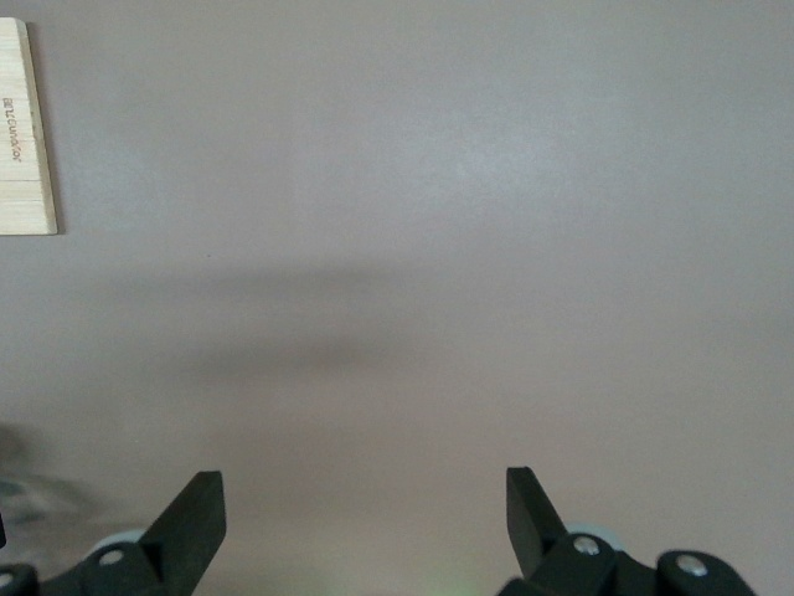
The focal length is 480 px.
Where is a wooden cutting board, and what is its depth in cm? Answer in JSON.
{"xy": [26, 191], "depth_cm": 57.1}
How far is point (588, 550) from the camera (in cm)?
10.2
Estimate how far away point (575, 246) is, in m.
0.586
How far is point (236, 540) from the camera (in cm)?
67.2
